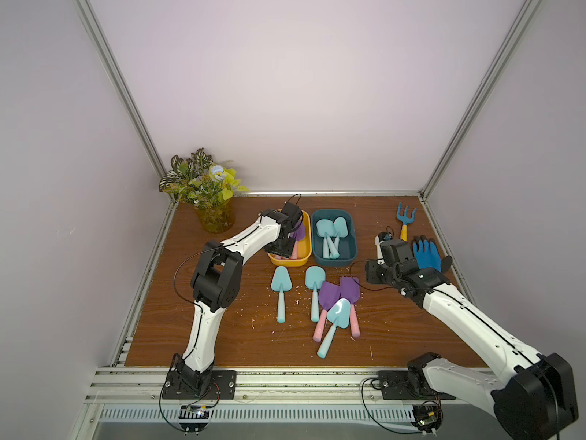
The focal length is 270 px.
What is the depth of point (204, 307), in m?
0.582
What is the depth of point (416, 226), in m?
1.125
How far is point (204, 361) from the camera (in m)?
0.638
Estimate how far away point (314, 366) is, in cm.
77.9
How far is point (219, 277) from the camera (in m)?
0.555
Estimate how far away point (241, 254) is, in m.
0.576
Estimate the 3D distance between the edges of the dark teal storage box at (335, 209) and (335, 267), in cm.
23.9
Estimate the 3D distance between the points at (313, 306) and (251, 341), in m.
0.227
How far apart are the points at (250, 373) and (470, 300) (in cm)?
80.4
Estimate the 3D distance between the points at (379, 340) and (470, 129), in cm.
81.2
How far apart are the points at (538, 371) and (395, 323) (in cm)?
43.9
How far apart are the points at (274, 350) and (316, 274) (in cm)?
28.5
